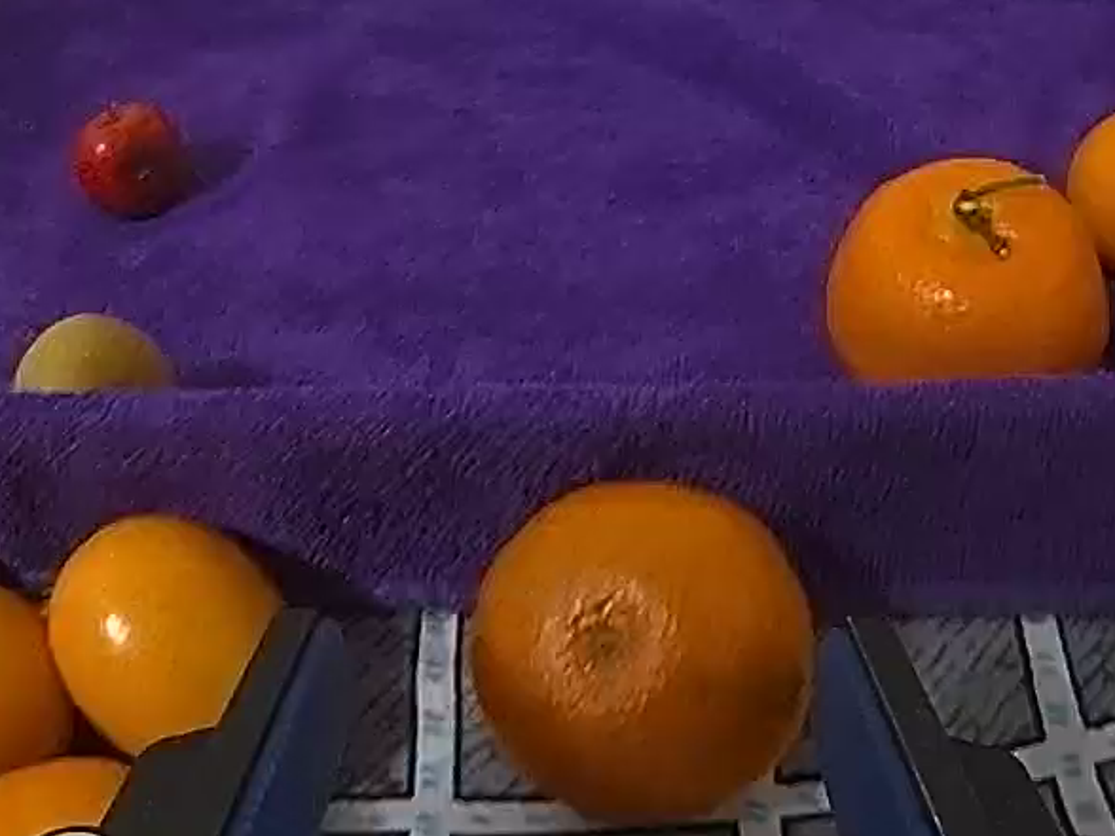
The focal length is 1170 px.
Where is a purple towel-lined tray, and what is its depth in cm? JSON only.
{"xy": [558, 2], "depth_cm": 28.0}
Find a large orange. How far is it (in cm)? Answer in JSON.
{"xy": [643, 645], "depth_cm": 12.2}
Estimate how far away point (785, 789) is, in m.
0.14
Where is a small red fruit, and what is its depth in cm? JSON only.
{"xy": [122, 154], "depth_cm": 22.7}
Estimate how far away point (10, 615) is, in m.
0.14
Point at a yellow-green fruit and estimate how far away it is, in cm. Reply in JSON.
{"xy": [91, 357], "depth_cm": 17.0}
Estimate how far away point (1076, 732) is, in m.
0.14
